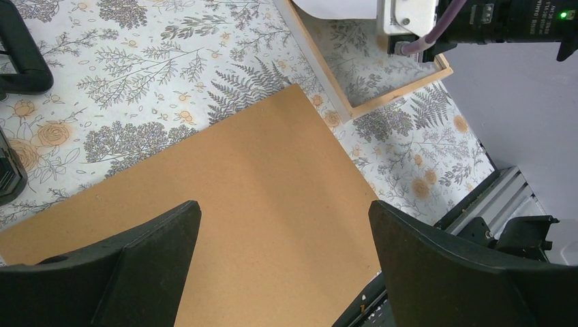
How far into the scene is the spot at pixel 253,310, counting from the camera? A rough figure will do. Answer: 345 millimeters
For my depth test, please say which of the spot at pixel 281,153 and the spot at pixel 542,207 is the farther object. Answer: the spot at pixel 542,207
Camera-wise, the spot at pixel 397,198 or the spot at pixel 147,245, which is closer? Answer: the spot at pixel 147,245
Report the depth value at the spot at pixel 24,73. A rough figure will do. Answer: 302 millimeters
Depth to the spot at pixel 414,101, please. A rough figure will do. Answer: 584 millimeters
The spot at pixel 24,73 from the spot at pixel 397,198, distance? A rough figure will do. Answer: 514 millimeters
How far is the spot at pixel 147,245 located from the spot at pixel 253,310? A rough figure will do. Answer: 291 millimeters
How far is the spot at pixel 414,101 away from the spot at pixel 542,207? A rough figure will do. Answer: 402 millimeters
